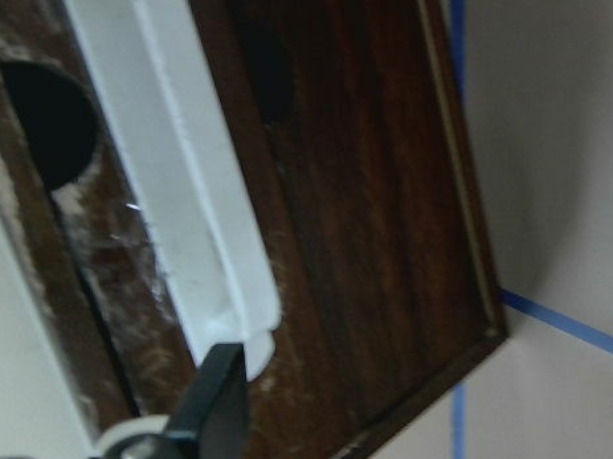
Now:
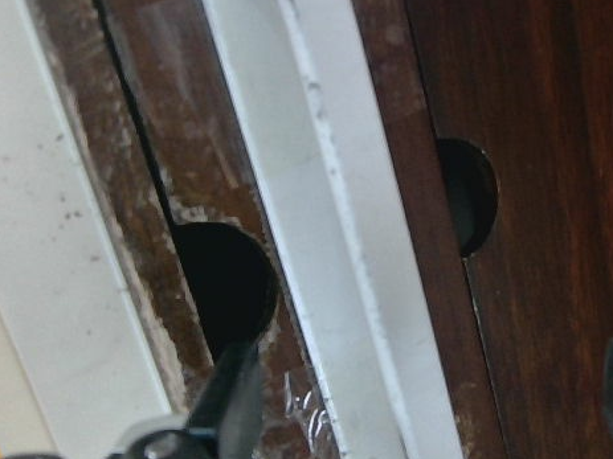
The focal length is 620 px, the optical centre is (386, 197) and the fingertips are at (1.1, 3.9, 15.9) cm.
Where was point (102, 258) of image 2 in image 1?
out of view
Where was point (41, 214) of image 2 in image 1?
out of view
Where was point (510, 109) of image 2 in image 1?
[300, 6]
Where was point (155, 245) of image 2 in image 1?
out of view
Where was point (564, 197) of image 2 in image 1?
[351, 85]
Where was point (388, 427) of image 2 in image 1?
[207, 255]
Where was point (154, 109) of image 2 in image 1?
out of view
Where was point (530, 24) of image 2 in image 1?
out of view
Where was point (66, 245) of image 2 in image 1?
out of view
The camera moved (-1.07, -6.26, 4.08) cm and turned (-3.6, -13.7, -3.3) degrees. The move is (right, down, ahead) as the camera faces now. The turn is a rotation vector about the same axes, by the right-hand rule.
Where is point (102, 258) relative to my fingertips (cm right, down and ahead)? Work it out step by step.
Same point in image 1: out of view, so can't triangulate
Depth: about 14.8 cm
Right of the camera = (x - centre x) * depth / focal length = (102 - 386) * 14.8 / 620 = -6.8 cm
Down from the camera = (y - centre y) * depth / focal length = (258 - 197) * 14.8 / 620 = 1.5 cm
From the fingertips = (right, down, depth) - fingertips = (-6.8, 1.5, 14.8) - (1.1, 3.9, 15.9) = (-7.9, -2.4, -1.1) cm
Between the fingers? no
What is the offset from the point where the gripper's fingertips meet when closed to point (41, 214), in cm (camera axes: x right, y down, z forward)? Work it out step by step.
Same point in image 1: out of view, so can't triangulate
Depth: about 14.2 cm
Right of the camera = (x - centre x) * depth / focal length = (41 - 386) * 14.2 / 620 = -7.9 cm
Down from the camera = (y - centre y) * depth / focal length = (214 - 197) * 14.2 / 620 = 0.4 cm
From the fingertips = (right, down, depth) - fingertips = (-7.9, 0.4, 14.2) - (1.1, 3.9, 15.9) = (-9.0, -3.5, -1.7) cm
Between the fingers? no
